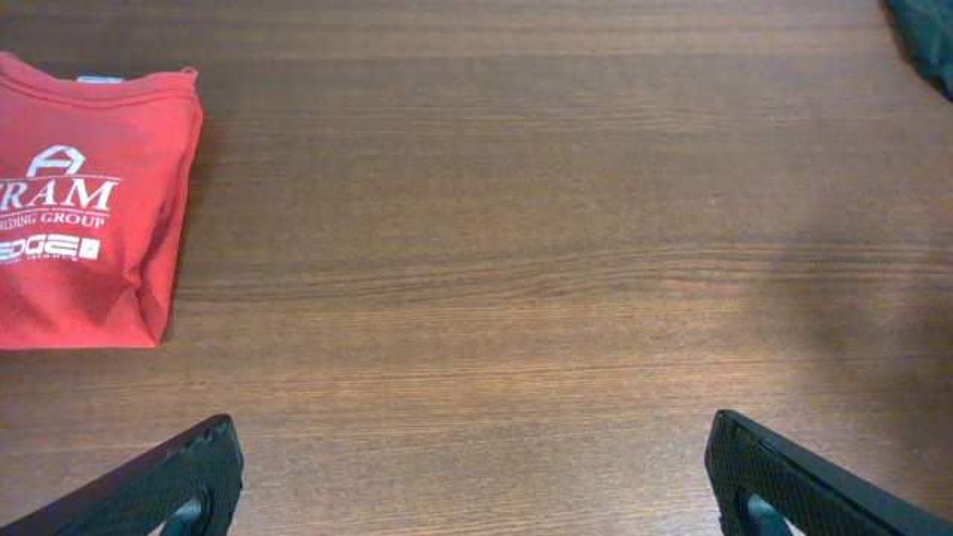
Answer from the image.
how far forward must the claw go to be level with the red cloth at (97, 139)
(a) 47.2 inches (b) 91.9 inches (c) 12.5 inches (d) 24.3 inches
c
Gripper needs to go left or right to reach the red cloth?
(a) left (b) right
a
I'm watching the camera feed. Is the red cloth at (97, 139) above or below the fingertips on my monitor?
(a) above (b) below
a
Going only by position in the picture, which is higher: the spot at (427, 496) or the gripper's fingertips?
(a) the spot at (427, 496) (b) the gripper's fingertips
b
